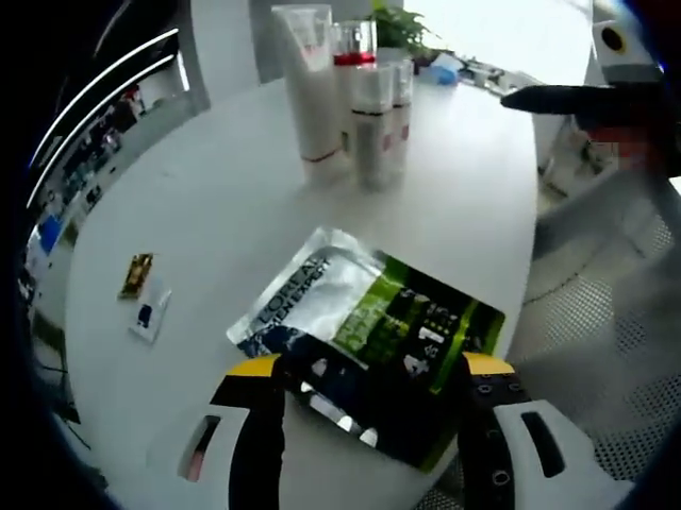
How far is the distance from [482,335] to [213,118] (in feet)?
2.73

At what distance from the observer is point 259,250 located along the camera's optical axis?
179 mm

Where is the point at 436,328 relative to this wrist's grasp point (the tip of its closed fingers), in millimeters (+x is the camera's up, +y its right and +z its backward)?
(8, 50, -9)

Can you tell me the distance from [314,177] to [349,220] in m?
0.07

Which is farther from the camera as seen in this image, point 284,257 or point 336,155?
point 336,155

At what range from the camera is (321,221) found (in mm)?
194

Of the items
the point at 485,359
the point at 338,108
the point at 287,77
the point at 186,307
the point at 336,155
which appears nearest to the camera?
the point at 485,359

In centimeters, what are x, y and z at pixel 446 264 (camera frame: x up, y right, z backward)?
(-0.2, 6.5, -16.6)

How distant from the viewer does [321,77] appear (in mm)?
136

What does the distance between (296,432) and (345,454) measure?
32 mm

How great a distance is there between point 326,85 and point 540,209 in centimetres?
26.2

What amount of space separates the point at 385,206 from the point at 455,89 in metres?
0.70

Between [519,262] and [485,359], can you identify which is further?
[519,262]

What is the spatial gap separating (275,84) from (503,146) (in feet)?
3.05

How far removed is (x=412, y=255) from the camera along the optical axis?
171 millimetres

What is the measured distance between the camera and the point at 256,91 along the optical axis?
0.64 meters

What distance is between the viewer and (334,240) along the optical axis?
0.18m

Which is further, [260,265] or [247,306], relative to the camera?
[260,265]

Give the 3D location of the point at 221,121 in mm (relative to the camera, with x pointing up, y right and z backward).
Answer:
(385, -387, -440)

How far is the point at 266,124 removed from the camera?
0.36 metres

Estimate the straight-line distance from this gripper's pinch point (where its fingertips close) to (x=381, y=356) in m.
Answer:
0.01

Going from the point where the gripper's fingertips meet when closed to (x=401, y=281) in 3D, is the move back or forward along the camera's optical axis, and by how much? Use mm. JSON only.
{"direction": "forward", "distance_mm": 30}

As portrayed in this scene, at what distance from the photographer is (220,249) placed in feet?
0.60

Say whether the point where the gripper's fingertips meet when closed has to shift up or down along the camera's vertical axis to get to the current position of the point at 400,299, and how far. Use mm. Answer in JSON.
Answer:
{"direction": "up", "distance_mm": 26}

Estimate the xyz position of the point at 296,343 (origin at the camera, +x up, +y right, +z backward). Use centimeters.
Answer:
(-5.2, -4.2, -13.2)

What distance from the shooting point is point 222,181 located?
24.9 centimetres

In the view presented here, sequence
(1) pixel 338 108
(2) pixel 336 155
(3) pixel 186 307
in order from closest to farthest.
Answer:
(3) pixel 186 307 → (1) pixel 338 108 → (2) pixel 336 155
